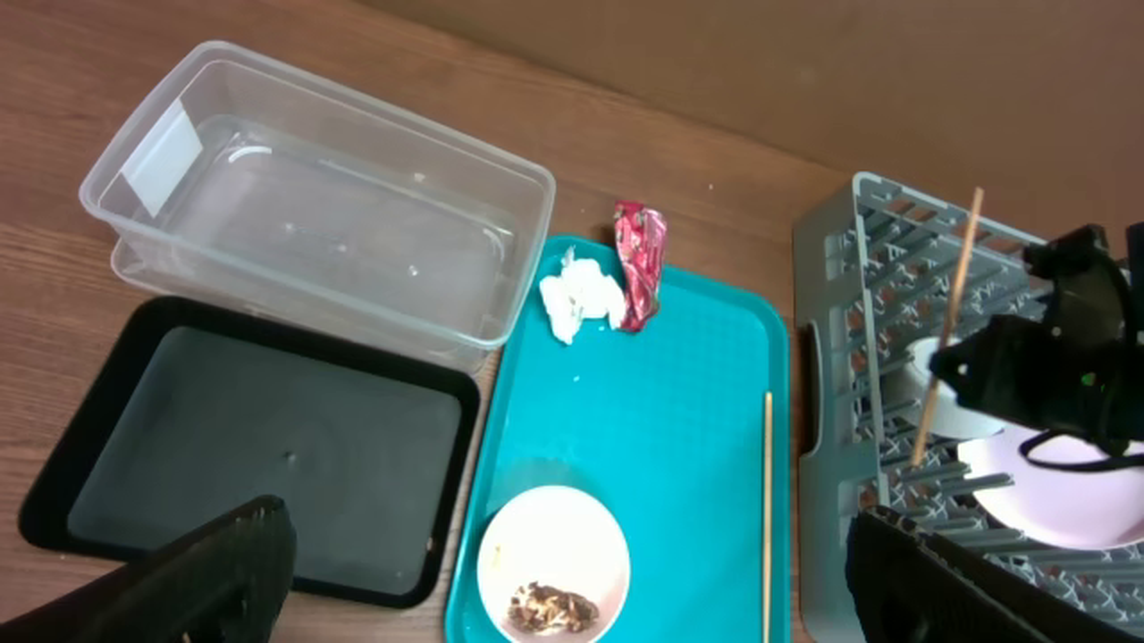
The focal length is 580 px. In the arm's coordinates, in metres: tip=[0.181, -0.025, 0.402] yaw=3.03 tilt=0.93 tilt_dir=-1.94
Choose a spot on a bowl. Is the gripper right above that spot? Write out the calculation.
Bowl: pixel (555, 543)
Where the gripper would land: (398, 574)
Error right in the image: about 0.122 m
Error up in the image: about 0.026 m
Image right, in the arm's axes = (cos(yaw), sin(yaw)) = (cos(3.03), sin(3.03)) = (-0.994, 0.111)
Image up, in the arm's axes = (-sin(yaw), cos(yaw)) = (-0.111, -0.994)
Move = error right * image right + error up * image up = 0.122 * (-0.994, 0.111) + 0.026 * (-0.111, -0.994) = (-0.124, -0.012) m
Goal = tip + move = (0.181, -0.025) + (-0.124, -0.012) = (0.057, -0.037) m
Distance to move = sqrt((-0.124)^2 + (-0.012)^2) = 0.125 m
Lined up (within 0.02 m)? 0.125 >= 0.02, so no
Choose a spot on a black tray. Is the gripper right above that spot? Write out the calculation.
Black tray: pixel (308, 418)
Where the gripper would land: (398, 574)
Error right in the image: about -0.086 m
Error up in the image: about 0.115 m
Image right, in the arm's axes = (cos(yaw), sin(yaw)) = (cos(3.03), sin(3.03)) = (-0.994, 0.111)
Image up, in the arm's axes = (-sin(yaw), cos(yaw)) = (-0.111, -0.994)
Move = error right * image right + error up * image up = -0.086 * (-0.994, 0.111) + 0.115 * (-0.111, -0.994) = (0.073, -0.124) m
Goal = tip + move = (0.181, -0.025) + (0.073, -0.124) = (0.254, -0.149) m
Distance to move = sqrt(0.073^2 + (-0.124)^2) = 0.144 m
Lined up (within 0.02 m)? 0.144 >= 0.02, so no
